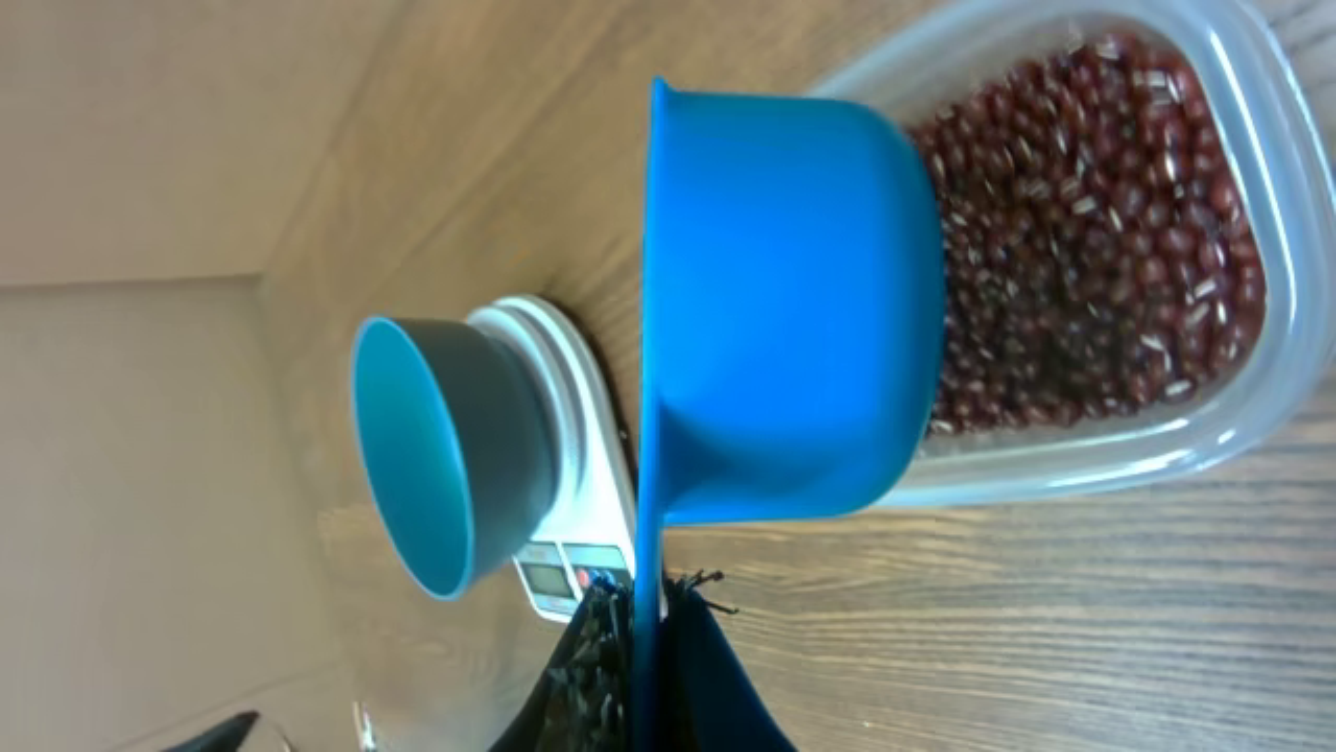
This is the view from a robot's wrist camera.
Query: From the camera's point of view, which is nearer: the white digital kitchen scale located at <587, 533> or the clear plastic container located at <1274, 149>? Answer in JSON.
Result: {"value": "clear plastic container"}
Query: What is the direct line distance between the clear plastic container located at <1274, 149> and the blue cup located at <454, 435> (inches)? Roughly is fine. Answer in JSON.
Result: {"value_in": 12}
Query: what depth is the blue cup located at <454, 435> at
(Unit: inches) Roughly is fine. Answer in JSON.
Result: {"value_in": 13}
